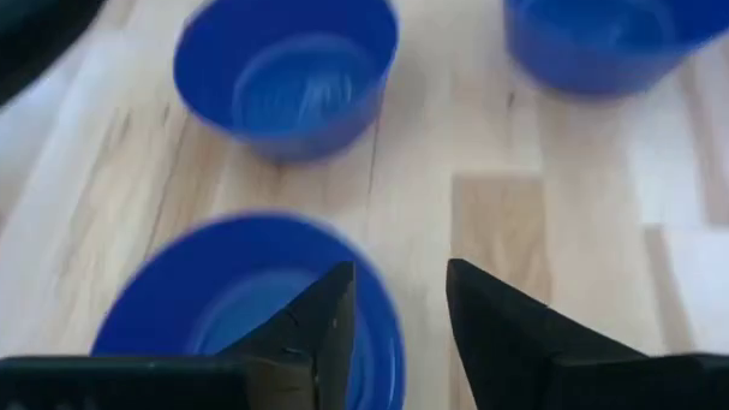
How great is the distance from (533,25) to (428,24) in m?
0.089

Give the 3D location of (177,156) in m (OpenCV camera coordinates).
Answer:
(-0.118, -0.030, 0.245)

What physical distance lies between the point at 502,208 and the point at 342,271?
134 millimetres

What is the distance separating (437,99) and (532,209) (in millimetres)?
88

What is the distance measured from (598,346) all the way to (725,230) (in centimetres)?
18.6

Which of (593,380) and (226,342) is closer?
(593,380)

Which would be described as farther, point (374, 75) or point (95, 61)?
point (95, 61)

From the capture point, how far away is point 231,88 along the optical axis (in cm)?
25.1

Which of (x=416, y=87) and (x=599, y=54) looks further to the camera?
(x=416, y=87)

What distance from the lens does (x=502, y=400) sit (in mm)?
73

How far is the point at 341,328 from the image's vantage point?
0.257 feet

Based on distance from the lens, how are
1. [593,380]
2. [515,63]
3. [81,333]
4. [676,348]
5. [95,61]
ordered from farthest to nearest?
[95,61] > [515,63] > [81,333] > [676,348] > [593,380]

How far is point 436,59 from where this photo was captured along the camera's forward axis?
0.252 meters

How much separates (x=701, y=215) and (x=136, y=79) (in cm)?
35.5

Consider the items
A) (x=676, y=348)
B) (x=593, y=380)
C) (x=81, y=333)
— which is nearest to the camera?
(x=593, y=380)

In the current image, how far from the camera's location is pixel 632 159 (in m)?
0.206

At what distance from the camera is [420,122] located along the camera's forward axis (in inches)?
9.17

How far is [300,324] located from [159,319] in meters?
0.141

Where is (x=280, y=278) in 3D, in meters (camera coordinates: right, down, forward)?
(-0.043, 0.037, 0.197)

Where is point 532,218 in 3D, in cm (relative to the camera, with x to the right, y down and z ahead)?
(8.7, 0.7, 19.9)

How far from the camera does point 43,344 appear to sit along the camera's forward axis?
8.06 inches

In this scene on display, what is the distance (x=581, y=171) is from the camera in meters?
0.207

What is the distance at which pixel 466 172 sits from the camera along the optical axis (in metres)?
0.215
